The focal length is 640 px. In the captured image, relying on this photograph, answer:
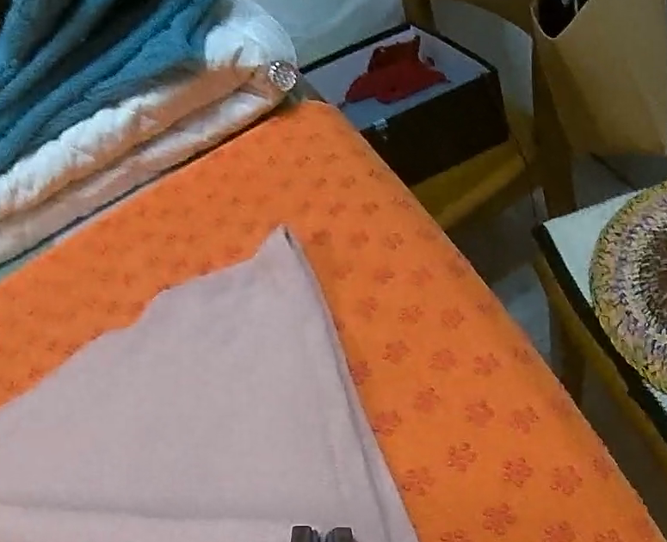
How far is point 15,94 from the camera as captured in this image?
1.214 ft

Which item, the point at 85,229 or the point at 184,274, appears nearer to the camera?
the point at 184,274

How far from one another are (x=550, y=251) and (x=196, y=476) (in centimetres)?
56.4

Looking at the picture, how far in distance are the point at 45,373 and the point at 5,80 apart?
194mm

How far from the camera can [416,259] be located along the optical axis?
29.6 centimetres

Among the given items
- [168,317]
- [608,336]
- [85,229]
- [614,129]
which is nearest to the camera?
[168,317]

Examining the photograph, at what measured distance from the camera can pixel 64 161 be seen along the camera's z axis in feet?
1.28

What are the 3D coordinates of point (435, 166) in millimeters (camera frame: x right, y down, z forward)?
(136, -144, 859)

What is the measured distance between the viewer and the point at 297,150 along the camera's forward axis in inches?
15.34

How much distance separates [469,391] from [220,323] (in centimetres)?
12.0

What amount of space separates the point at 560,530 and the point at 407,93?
2.478 ft

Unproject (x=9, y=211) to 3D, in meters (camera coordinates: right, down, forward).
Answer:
(-0.220, -0.049, 0.400)

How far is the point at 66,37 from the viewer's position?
357mm

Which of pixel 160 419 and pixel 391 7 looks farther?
pixel 391 7

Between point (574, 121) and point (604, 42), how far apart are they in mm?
136

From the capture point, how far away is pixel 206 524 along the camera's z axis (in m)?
0.23

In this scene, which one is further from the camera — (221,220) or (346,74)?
(346,74)

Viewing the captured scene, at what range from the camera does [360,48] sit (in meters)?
0.97

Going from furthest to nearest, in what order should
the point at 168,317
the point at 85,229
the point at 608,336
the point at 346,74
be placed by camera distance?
the point at 346,74 → the point at 608,336 → the point at 85,229 → the point at 168,317

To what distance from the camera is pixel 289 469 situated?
0.23 m

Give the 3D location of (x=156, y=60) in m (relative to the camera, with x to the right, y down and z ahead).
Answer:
(-0.105, -0.131, 0.366)

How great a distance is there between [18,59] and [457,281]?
301mm

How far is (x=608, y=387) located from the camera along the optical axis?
2.004ft
